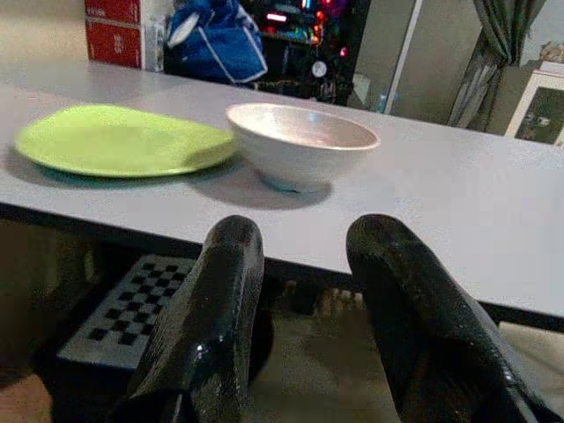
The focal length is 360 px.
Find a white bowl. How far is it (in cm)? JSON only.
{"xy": [298, 147], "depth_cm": 30.4}
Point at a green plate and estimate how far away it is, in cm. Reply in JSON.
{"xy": [63, 134], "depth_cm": 40.9}
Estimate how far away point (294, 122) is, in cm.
44.0
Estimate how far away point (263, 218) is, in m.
0.309
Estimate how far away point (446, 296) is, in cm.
6.4
